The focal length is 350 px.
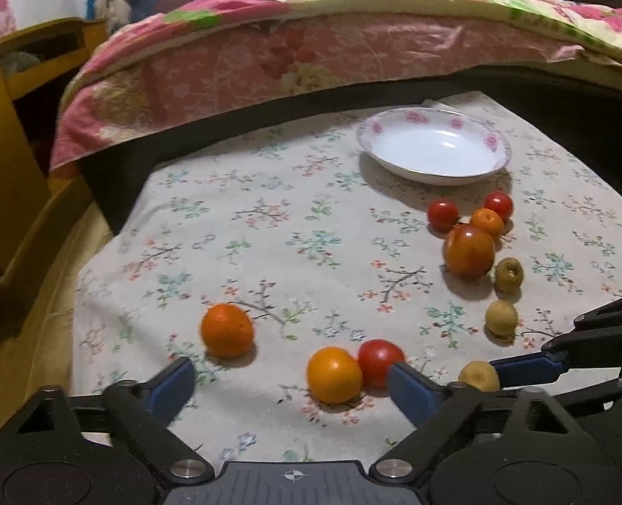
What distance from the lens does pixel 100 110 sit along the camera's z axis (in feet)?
1.28

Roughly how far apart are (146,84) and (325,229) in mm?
332

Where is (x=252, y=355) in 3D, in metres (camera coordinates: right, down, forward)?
(-0.039, 0.069, 0.224)

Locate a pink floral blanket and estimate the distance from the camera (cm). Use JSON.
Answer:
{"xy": [294, 58], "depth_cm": 43.5}

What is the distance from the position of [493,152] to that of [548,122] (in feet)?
1.38

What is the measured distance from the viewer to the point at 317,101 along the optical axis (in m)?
0.48

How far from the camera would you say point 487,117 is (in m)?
0.47

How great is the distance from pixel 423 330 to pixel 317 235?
12.9cm

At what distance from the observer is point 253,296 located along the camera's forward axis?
0.865 ft

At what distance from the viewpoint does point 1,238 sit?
550 millimetres

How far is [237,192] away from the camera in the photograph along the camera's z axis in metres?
0.38

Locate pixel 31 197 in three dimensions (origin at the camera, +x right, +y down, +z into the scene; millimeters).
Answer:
(-719, -164, 683)

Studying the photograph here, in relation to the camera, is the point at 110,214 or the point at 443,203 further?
the point at 110,214

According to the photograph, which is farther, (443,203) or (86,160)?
(86,160)

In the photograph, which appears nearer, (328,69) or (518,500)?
(518,500)

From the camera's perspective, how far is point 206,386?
202 mm

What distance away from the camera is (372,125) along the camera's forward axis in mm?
413

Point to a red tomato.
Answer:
(381, 361)

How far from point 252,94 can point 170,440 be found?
0.46m
